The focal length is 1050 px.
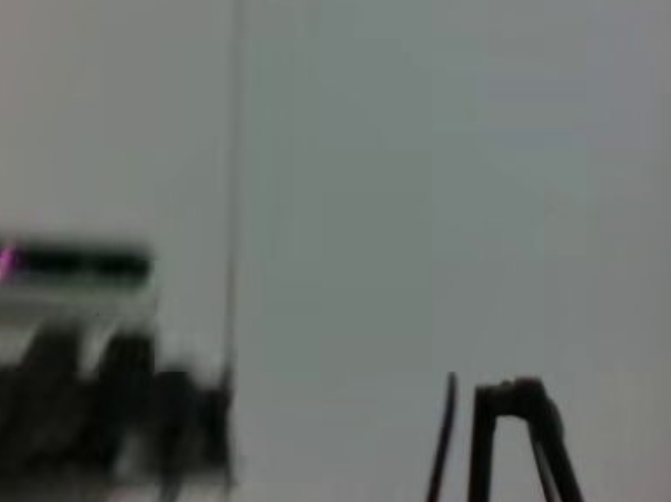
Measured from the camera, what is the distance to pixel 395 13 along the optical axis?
2.249ft

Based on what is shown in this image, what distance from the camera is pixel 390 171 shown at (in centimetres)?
68.9

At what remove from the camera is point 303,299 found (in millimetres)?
685

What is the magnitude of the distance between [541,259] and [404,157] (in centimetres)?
11.6

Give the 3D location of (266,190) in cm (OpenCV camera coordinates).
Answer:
(-4.4, -3.9, 68.0)

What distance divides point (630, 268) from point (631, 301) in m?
0.022

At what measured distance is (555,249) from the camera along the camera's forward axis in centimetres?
70.7

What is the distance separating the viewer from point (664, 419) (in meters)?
0.721

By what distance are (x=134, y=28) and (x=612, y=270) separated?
353 mm

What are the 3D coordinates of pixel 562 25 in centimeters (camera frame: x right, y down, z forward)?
(15.1, -15.1, 70.3)

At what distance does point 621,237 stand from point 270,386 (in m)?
0.256

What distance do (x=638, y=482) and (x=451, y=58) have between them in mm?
313

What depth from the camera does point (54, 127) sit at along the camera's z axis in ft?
2.160

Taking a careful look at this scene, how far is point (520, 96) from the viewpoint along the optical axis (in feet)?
2.297

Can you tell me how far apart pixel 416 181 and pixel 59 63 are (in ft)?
0.784

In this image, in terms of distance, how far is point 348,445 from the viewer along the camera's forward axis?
27.28 inches

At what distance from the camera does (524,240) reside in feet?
2.309

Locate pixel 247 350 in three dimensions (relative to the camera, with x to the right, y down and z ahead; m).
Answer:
(-0.057, 0.064, 0.679)
